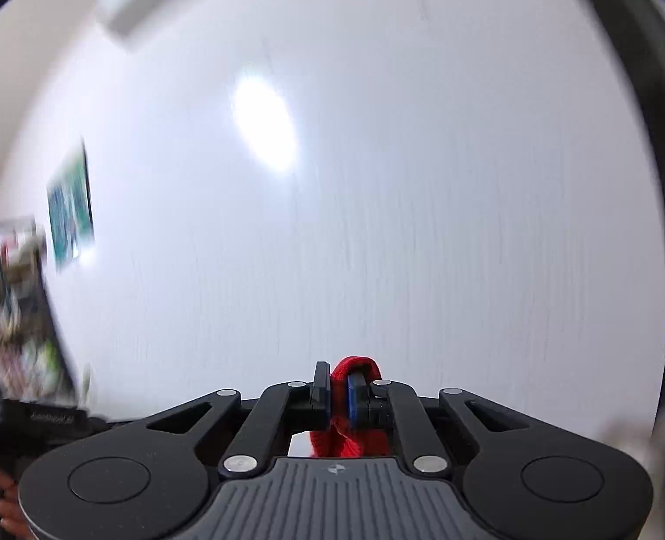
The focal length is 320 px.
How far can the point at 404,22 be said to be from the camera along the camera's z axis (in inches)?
21.10

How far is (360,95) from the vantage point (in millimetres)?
606

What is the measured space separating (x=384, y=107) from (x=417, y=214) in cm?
23.2

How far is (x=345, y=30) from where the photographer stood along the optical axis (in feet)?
1.902

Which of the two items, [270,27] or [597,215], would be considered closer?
[597,215]

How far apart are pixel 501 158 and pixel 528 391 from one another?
0.524 meters

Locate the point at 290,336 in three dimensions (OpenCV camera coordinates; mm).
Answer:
(-105, 164, 782)

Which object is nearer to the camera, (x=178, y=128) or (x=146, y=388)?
(x=178, y=128)

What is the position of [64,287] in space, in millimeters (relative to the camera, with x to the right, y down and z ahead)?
(-1218, 56, 1092)

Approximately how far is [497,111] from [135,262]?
105.8 centimetres

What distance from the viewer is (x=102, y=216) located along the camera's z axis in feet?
2.965

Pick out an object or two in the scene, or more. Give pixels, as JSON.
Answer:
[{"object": "cluttered dark shelf", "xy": [19, 317]}]

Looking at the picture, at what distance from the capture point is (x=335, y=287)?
2.349ft

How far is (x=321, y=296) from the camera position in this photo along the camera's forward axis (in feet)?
2.402

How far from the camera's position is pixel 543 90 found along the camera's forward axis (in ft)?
1.565

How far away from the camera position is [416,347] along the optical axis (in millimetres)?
682

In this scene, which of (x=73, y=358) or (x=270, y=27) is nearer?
(x=270, y=27)

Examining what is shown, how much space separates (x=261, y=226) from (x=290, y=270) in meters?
0.122
